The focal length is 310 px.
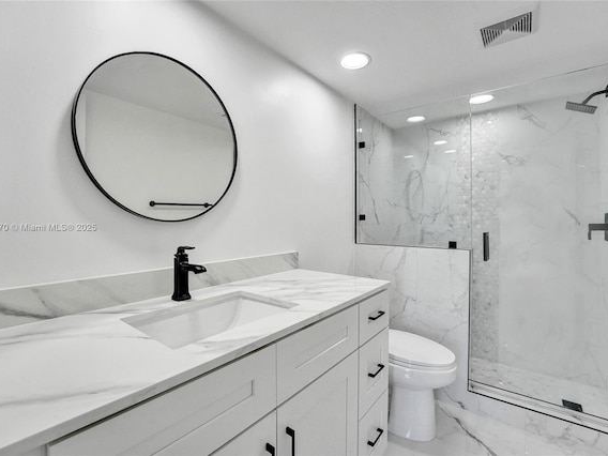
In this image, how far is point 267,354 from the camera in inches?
32.7

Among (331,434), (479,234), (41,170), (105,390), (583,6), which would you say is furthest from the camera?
(479,234)

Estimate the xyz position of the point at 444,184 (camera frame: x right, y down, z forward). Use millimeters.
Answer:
(1069, -329, 2328)

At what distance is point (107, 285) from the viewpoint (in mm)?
1049

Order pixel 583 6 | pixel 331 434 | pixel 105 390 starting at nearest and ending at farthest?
pixel 105 390 → pixel 331 434 → pixel 583 6

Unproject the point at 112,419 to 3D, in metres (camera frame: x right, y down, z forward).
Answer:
(-0.34, 0.34, 0.54)

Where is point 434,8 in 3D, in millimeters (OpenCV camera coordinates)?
(599, -1014, 1412)

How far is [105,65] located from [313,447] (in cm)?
149

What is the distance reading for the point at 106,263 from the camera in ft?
3.51

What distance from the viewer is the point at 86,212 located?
3.38 feet

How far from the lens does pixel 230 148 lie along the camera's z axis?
1453 millimetres

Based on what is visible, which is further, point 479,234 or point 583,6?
point 479,234

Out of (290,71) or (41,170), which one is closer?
(41,170)

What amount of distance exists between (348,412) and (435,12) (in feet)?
5.94

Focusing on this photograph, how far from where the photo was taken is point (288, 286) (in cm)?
139

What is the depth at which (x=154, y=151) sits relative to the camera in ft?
3.95

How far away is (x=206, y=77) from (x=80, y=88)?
0.53 m

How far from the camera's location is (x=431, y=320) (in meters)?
2.14

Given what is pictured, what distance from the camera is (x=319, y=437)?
105cm

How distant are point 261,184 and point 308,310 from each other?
32.8 inches

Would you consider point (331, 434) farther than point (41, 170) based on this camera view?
Yes

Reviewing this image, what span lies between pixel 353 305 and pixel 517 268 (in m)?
1.70

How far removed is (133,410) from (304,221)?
1.47 meters
